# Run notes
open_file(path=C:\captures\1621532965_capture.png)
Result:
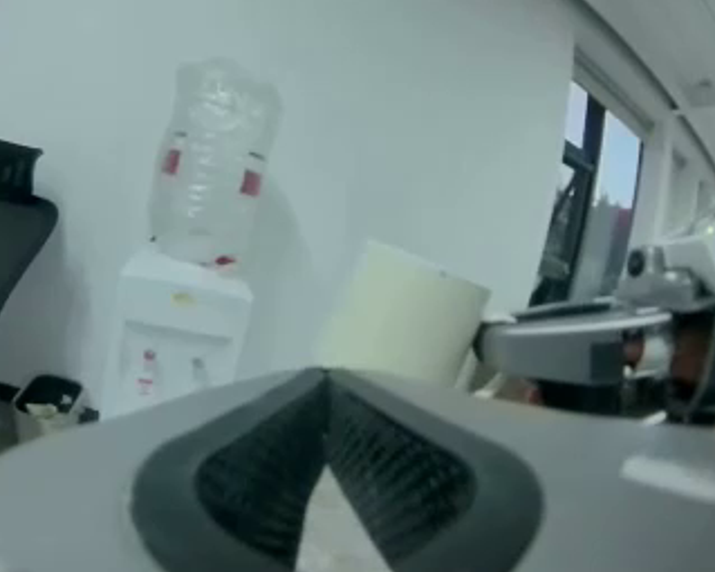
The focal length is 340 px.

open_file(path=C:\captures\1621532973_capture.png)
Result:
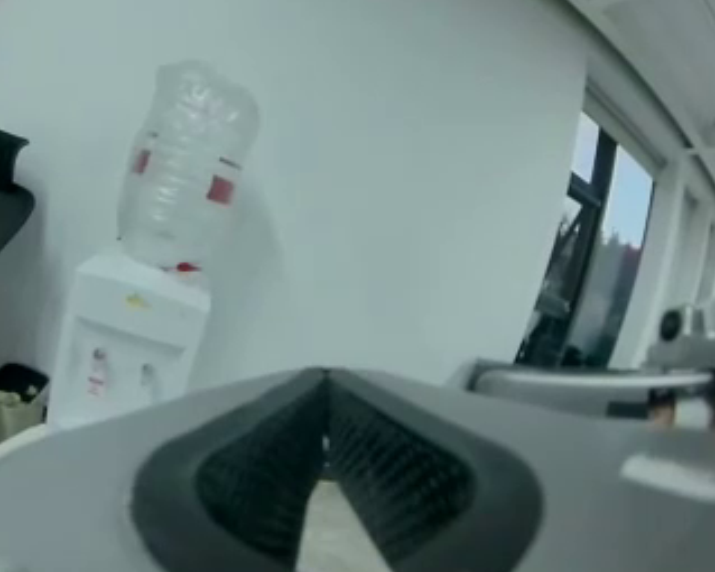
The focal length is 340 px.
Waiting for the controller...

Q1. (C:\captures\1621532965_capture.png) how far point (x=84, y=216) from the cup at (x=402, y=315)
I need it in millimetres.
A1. 1123 millimetres

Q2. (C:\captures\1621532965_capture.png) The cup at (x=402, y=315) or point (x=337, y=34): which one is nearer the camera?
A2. the cup at (x=402, y=315)

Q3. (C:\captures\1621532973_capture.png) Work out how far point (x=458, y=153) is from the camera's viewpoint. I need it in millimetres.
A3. 1308 millimetres

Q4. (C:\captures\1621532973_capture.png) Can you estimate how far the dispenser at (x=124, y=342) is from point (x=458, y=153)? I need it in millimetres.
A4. 1317 millimetres

